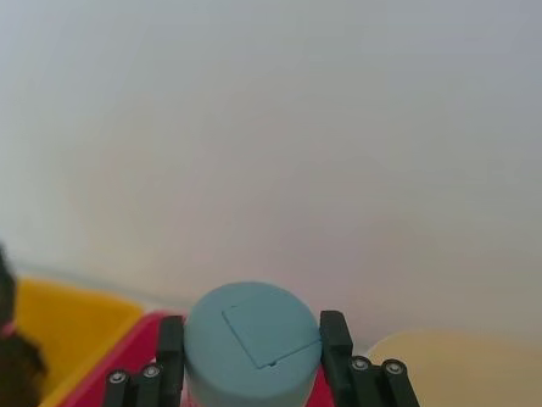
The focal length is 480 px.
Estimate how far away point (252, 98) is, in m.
0.381
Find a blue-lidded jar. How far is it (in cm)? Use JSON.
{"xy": [251, 334], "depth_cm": 16.5}
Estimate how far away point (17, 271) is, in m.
0.646
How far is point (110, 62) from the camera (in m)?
0.422
